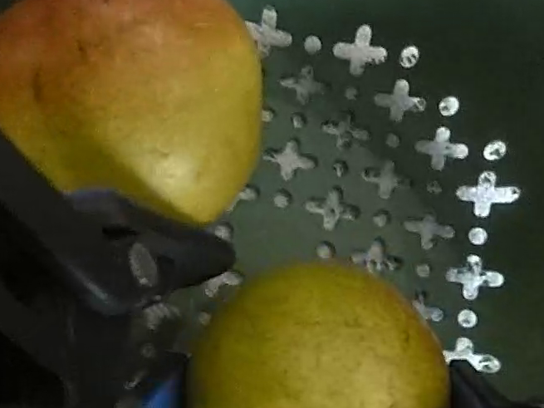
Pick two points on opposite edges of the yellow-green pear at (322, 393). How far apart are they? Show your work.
True size ≈ 5.2 cm
Endpoints: (188, 393), (448, 393)
Apparent size = 448 - 188 = 260 px
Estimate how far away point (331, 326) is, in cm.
11.7
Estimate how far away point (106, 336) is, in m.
0.080
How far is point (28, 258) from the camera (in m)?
0.071
